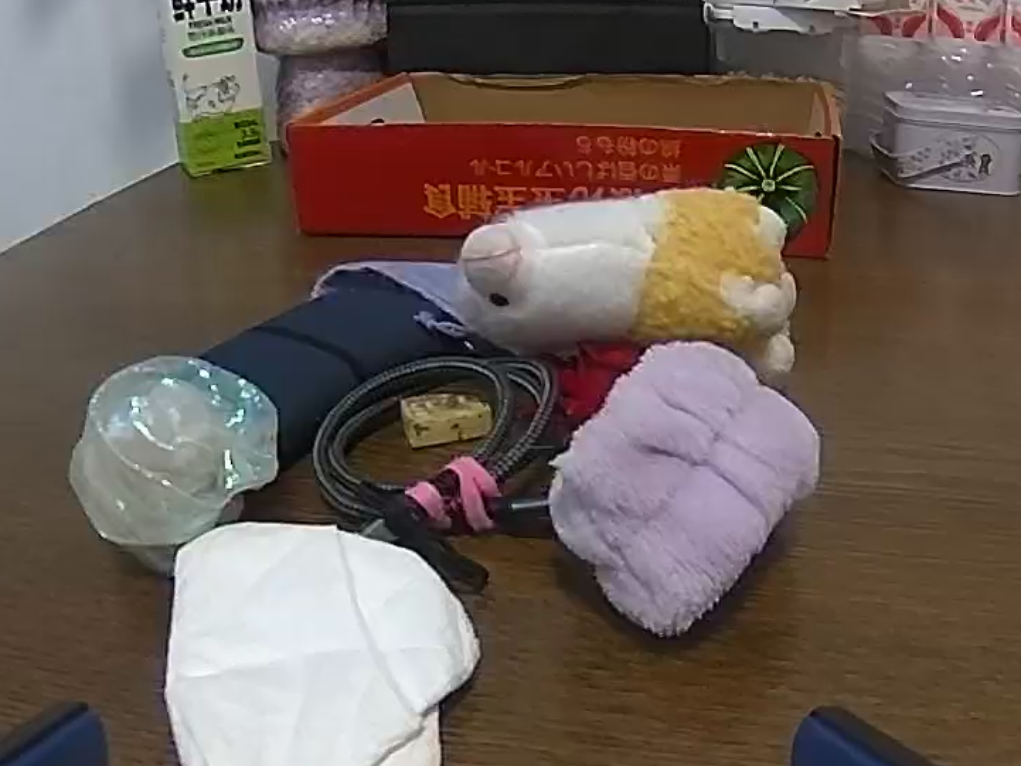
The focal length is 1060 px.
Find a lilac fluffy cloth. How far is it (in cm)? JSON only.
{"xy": [683, 486], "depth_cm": 26.7}
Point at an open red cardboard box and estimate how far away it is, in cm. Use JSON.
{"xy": [548, 166], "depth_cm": 58.1}
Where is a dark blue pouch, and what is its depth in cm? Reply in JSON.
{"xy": [309, 351], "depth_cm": 40.5}
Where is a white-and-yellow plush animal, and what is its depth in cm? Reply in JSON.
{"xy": [633, 273], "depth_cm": 34.7}
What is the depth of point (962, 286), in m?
0.520
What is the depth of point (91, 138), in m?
1.055
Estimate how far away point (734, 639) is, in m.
0.281
